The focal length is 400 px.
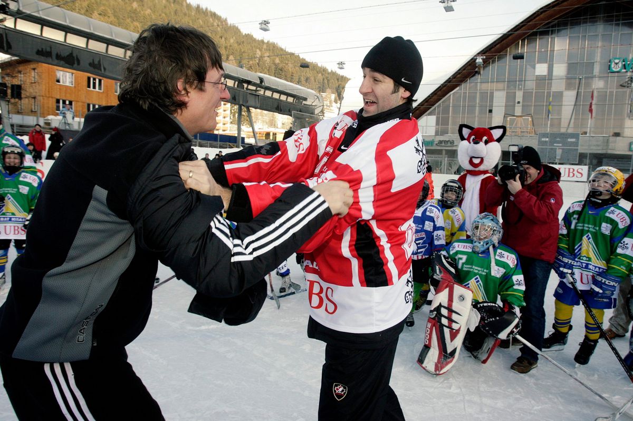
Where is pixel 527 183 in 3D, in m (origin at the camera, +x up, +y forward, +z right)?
(0.26, 3.79, 1.99)

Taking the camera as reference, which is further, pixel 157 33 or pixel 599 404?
pixel 599 404

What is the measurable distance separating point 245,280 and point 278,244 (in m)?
0.13

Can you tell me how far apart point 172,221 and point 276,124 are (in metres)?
78.5

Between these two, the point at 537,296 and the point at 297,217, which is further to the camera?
the point at 537,296

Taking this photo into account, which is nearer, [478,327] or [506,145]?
[478,327]

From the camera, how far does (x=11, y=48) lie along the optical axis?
15.3 metres

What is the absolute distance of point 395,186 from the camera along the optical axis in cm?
147

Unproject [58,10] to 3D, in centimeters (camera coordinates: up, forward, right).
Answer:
(872, 1753, -1121)

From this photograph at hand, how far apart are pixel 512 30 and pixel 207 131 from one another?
36932mm

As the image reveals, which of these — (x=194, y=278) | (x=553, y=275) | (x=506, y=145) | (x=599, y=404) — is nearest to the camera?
(x=194, y=278)

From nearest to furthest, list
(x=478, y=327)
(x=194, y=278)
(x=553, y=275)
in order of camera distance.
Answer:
(x=194, y=278)
(x=478, y=327)
(x=553, y=275)

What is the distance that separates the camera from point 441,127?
1377 inches

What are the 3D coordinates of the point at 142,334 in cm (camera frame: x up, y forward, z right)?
(-114, 369, -159)

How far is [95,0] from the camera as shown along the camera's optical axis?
48.5 m

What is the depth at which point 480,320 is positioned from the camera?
324cm

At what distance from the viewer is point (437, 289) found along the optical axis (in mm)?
3381

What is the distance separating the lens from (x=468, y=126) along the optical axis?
207 inches

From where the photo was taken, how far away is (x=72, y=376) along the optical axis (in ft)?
3.86

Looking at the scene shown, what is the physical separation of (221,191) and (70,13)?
21.8 m

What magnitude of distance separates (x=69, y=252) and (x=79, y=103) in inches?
1748

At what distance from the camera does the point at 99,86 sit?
40.5m

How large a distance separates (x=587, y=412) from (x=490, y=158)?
8.61 ft
